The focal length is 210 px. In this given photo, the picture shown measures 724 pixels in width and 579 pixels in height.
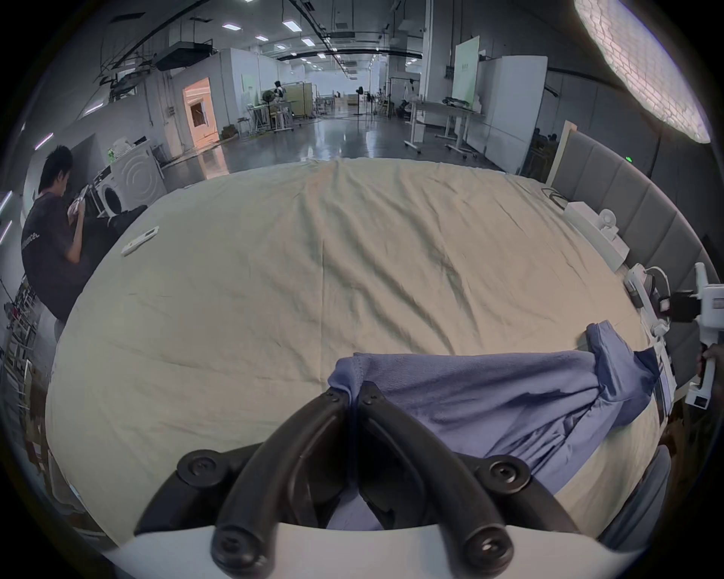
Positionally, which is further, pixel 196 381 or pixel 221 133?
pixel 221 133

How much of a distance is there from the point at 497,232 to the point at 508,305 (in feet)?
0.69

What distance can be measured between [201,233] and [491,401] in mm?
598

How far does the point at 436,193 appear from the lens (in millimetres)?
506

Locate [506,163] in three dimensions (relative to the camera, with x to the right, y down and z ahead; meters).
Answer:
(1.952, -1.717, 2.131)

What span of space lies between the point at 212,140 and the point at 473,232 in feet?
25.05

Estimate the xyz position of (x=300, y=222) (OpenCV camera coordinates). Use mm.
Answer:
(-123, -136, 402)

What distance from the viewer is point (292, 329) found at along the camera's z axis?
0.25 m

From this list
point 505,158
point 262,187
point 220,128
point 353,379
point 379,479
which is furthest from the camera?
point 220,128

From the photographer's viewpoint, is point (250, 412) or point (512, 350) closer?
point (250, 412)

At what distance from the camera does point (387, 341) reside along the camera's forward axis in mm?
245

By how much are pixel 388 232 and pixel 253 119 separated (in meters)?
6.73

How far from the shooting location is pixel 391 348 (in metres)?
0.24

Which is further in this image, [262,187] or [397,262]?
[262,187]

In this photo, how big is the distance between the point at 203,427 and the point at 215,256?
29.8cm

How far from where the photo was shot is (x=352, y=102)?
4895 mm

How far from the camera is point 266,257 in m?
0.34

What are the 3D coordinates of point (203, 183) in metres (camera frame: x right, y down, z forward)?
(-0.655, -0.445, 0.656)

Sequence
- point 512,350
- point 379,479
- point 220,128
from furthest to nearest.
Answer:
point 220,128 → point 512,350 → point 379,479

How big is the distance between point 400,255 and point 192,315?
345mm

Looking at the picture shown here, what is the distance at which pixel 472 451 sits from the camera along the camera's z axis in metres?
0.15

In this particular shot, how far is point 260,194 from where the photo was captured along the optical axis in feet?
1.66

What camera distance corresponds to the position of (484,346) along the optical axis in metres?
0.24
